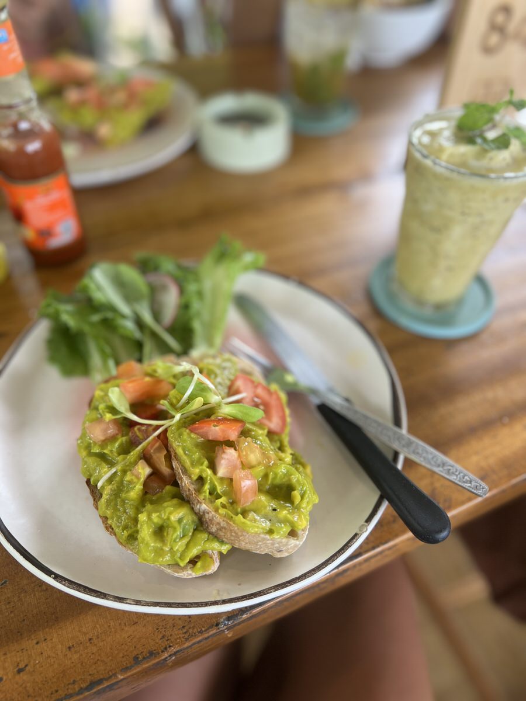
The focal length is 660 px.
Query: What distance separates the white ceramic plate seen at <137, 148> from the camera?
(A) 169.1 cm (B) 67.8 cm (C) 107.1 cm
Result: (B) 67.8 cm
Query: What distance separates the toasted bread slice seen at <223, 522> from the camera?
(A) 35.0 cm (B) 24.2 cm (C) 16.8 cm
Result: (A) 35.0 cm
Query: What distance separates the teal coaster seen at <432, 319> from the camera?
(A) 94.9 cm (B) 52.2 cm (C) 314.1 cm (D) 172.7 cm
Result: (B) 52.2 cm
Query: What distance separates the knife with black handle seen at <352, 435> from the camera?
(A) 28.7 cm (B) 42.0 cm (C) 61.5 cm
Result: (B) 42.0 cm
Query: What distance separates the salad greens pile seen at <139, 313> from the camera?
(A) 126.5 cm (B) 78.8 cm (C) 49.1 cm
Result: (C) 49.1 cm
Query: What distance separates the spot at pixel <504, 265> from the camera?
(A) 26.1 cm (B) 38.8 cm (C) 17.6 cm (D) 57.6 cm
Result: (D) 57.6 cm
